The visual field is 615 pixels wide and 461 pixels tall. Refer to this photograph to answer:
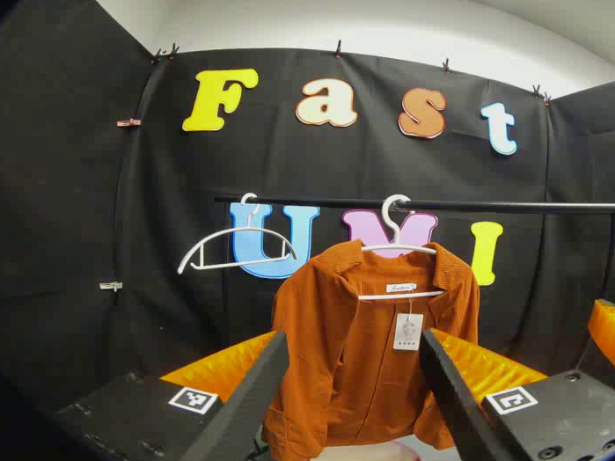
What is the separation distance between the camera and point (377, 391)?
0.522 meters

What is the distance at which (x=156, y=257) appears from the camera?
3.304ft

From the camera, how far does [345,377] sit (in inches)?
20.21

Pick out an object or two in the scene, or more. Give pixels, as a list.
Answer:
- empty white hanger (228,251)

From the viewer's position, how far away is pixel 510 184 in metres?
0.922

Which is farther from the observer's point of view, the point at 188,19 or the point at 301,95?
the point at 188,19

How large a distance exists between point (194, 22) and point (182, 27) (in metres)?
0.101

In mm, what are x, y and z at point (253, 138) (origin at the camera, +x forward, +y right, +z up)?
(989, -211, 382)

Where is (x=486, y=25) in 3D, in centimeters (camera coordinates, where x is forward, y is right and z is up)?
(114.6, 118.5, 163.3)

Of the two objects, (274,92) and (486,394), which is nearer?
(486,394)

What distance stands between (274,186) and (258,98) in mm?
410

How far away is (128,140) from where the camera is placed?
0.967 m

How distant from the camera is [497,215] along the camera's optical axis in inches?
36.66

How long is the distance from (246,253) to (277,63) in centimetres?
88.0

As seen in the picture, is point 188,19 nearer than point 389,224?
No

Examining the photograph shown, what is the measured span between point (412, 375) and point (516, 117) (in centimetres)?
123.1

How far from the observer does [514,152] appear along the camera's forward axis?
91.0cm

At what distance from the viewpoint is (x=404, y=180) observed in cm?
97.6
